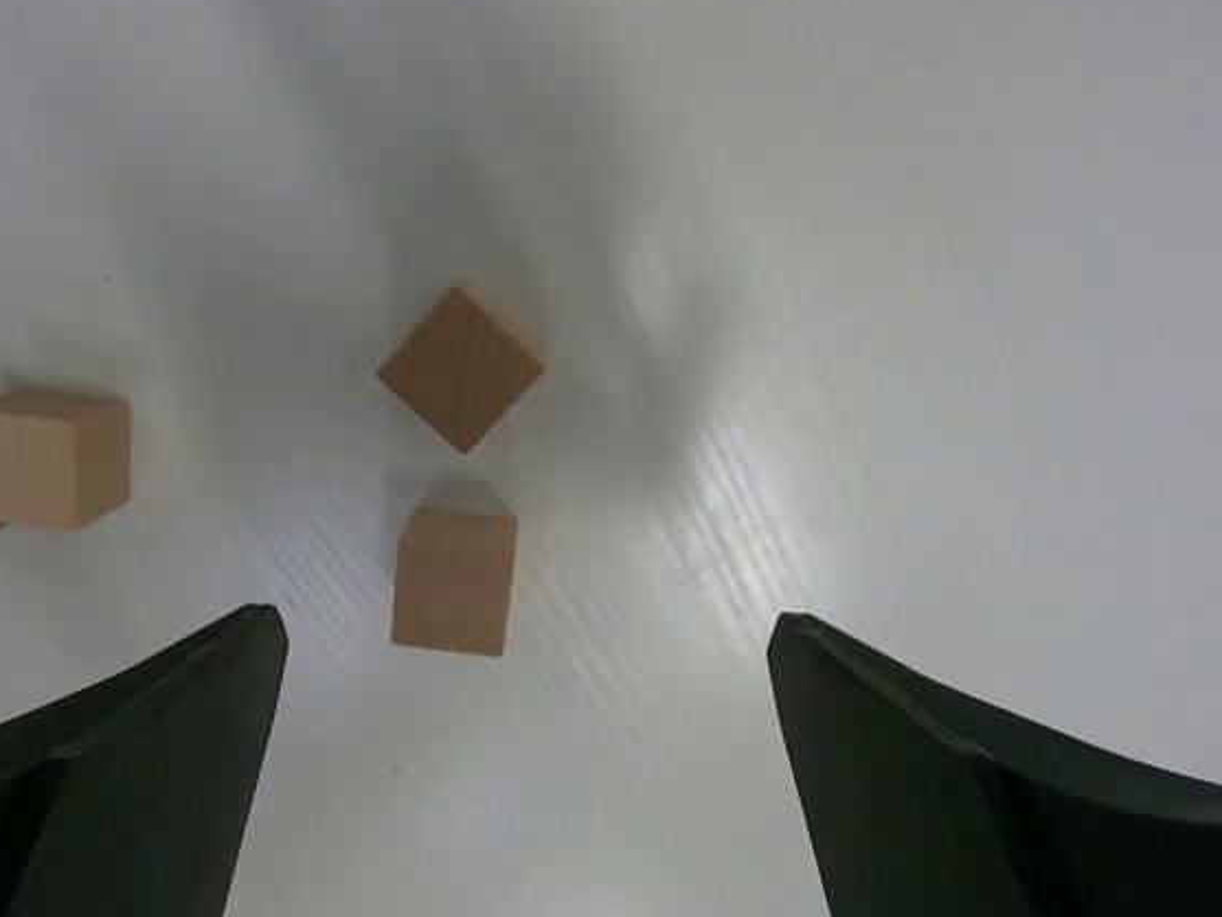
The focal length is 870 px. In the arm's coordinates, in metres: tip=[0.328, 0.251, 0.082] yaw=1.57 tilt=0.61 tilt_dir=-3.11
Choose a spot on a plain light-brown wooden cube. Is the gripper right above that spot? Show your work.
Plain light-brown wooden cube: pixel (44, 453)
Spot straight below the gripper: (531, 498)
Error right in the picture ≈ -0.120 m
Error up in the picture ≈ 0.019 m
Picture right, in the arm's axes = (cos(yaw), sin(yaw)) = (cos(1.57), sin(1.57)) = (0.001, 1.000)
Picture up, in the arm's axes = (-sin(yaw), cos(yaw)) = (-1.000, 0.001)
Move = error right * picture right + error up * picture up = -0.120 * (0.001, 1.000) + 0.019 * (-1.000, 0.001) = (-0.019, -0.120) m
New position = tip + move = (0.328, 0.251) + (-0.019, -0.120) = (0.309, 0.131) m
Distance to move = sqrt((-0.019)^2 + (-0.120)^2) = 0.121 m
Lined up (within 0.02 m)? 0.121 >= 0.02, so no
